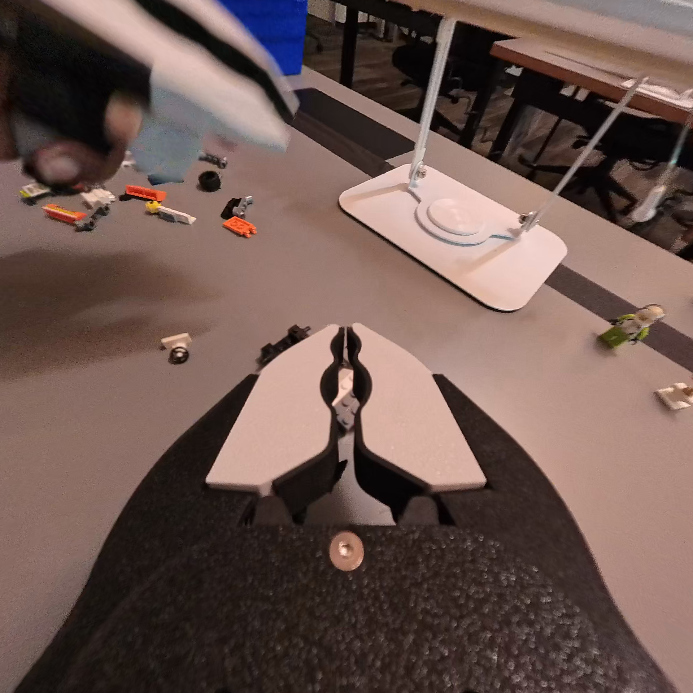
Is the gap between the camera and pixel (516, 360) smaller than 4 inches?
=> no
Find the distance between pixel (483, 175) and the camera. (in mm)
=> 408 millimeters.
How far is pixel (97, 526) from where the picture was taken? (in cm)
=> I'd say 14.2 centimeters.
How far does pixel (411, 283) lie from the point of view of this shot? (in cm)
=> Maybe 26.7 centimeters.
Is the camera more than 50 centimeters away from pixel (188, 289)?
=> no
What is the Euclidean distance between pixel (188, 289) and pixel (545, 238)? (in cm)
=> Around 37.2 centimeters.
